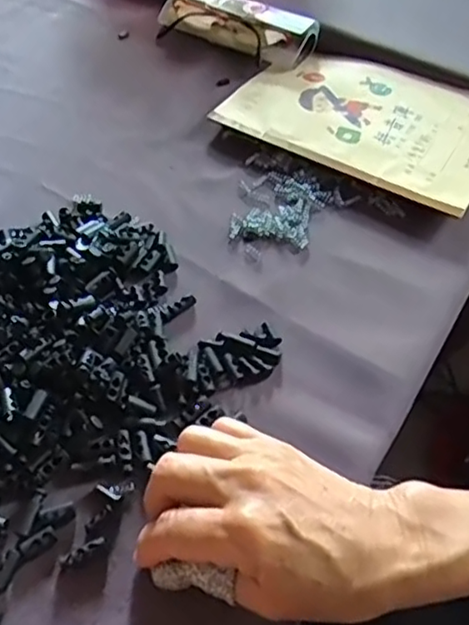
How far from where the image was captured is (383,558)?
28.2cm

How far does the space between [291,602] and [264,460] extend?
59 millimetres

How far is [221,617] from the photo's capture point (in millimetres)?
309

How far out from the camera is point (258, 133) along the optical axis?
1.624 ft

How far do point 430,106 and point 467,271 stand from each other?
0.555ft

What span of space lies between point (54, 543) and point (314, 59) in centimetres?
45.8

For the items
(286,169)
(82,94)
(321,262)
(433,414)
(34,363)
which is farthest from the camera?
(433,414)

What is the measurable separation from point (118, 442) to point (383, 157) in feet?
0.959

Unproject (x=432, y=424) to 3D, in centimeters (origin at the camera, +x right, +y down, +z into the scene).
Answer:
(23.9, 13.4, 80.0)

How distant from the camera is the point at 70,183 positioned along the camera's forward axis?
47.6 centimetres

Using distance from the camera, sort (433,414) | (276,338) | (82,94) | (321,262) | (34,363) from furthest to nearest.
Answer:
(433,414) > (82,94) > (321,262) > (276,338) > (34,363)

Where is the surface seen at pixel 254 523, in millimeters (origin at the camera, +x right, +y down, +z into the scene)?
(8, 88, 272)

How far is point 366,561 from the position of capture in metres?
0.279

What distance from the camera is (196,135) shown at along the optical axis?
508mm

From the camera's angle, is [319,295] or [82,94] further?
[82,94]

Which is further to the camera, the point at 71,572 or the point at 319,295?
the point at 319,295

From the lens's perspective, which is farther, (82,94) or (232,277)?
(82,94)

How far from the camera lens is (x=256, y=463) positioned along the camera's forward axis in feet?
0.988

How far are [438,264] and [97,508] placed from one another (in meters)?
0.272

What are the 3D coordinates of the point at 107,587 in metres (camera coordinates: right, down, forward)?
(-0.064, 0.136, 0.319)

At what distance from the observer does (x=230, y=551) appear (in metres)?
0.274

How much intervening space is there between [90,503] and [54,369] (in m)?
0.076

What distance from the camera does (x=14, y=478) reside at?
1.114 feet
